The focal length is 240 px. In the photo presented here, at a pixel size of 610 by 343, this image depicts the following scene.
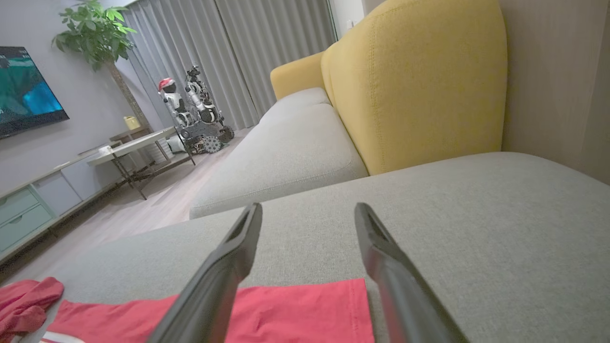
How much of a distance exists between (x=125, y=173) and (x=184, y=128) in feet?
3.027

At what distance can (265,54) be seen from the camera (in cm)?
346.4

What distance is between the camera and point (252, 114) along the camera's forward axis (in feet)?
12.440

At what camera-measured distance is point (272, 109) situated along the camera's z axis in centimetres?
214.2

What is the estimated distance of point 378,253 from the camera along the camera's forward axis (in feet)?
0.263

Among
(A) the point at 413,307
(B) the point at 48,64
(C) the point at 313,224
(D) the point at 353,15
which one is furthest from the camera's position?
(B) the point at 48,64

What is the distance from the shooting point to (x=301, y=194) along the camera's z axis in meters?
0.507

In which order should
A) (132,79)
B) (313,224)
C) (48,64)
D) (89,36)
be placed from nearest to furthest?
(313,224)
(48,64)
(89,36)
(132,79)

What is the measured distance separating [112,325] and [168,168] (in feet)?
8.613

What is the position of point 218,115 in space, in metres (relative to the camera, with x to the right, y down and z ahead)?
(-1.111, -0.711, 3.104)

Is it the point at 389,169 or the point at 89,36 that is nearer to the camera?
the point at 389,169

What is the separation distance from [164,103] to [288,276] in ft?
13.914

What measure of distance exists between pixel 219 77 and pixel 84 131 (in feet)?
5.992

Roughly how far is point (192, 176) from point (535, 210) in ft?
7.903

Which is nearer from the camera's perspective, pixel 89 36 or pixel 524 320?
pixel 524 320

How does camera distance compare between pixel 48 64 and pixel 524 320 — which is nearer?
pixel 524 320

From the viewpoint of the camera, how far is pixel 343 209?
38.7 cm

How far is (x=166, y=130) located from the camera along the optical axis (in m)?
2.413

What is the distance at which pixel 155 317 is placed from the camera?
0.262 metres

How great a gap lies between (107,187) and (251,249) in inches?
116.75

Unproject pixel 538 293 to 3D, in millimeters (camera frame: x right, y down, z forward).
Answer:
(208, 108, 192)

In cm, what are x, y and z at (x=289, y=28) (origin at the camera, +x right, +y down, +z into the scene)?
(-21.2, -192.1, 332.8)

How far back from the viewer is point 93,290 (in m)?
0.385
